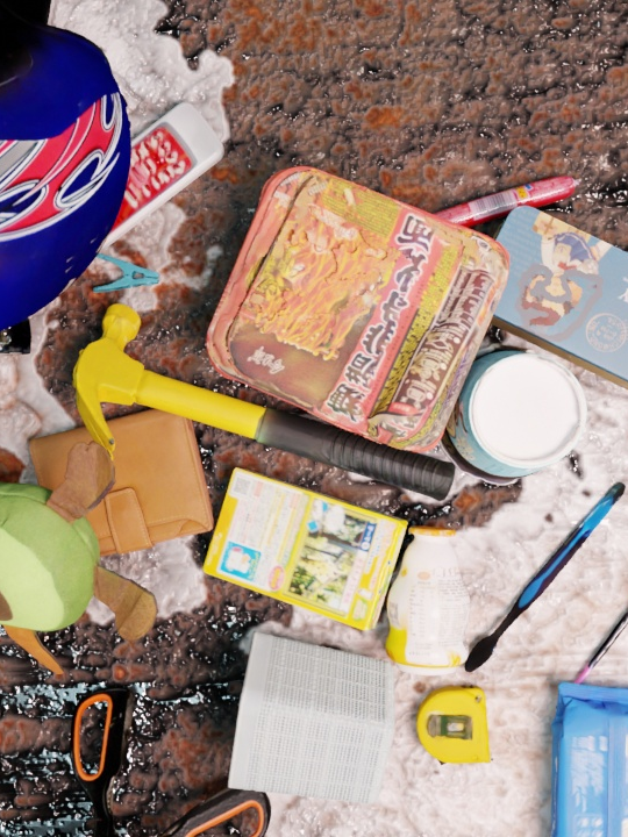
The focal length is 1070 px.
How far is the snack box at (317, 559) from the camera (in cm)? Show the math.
Edges: (216, 522), (392, 577)
Real size ≈ 14.2 cm
Size in the image = √((392 − 216)² + (577 − 522)²) = 184 px
Depth = focal length × real size / size in the image = 1070 × 14.2 / 184 = 82.6 cm
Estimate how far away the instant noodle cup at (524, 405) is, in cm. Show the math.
Edges: (450, 418), (586, 418)
Real size ≈ 9.9 cm
Size in the image = 586 − 450 = 136 px
Depth = focal length × real size / size in the image = 1070 × 9.9 / 136 = 77.9 cm
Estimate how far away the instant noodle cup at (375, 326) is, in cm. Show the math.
Edges: (235, 261), (474, 356)
Real size ≈ 18.8 cm
Size in the image = √((474 − 235)² + (356 − 261)²) = 257 px
Depth = focal length × real size / size in the image = 1070 × 18.8 / 257 = 78.3 cm
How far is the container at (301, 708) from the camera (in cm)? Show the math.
Edges: (325, 646), (303, 796)
Real size ≈ 11.3 cm
Size in the image = √((325 − 303)² + (796 − 646)²) = 152 px
Depth = focal length × real size / size in the image = 1070 × 11.3 / 152 = 79.5 cm
